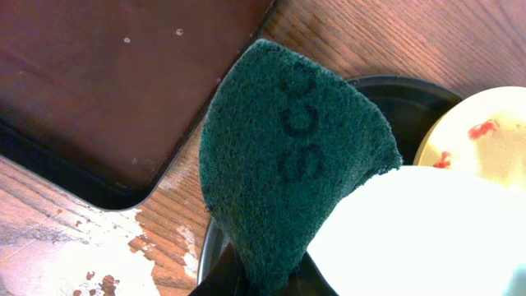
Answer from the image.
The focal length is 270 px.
From this photo, how wide is the green sponge in cm? Use a full sentence.
In reality, the green sponge is 5.1 centimeters wide.

How far back from the lens is the green sponge in cm? Use a full sentence.
From the viewpoint of this photo, the green sponge is 6.8 centimeters away.

How far away does the yellow plate sit from the point where this was shot in cm? Use a full sentence.
The depth of the yellow plate is 25.7 centimeters.

